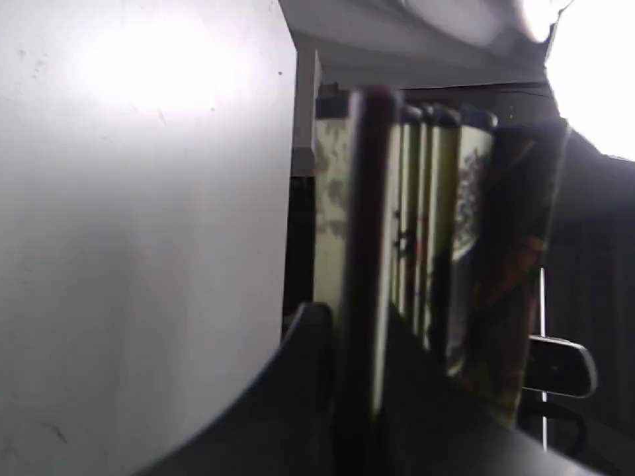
distance from camera to the spot at pixel column 201, row 339?
Answer:
35.6 cm.
In this picture, how far from the camera is the spot at pixel column 553, row 57?
Answer:
279.9 cm.
Which is farther from the spot the photo was taken from, the spot at pixel column 165, row 77 or the spot at pixel column 194, row 93?
Answer:
The spot at pixel column 194, row 93.
The spot at pixel column 178, row 110 is how far from the camera?
Answer:
29.7 cm.
Distance between the spot at pixel column 201, row 339 and the spot at pixel column 620, row 284 please
Answer:
469.8 cm.
From this vantage point, how far off is the spot at pixel column 237, row 258?
Answer:
43.9 cm.
What is the depth value of the spot at pixel column 620, row 284?
Answer:
442.9 cm.
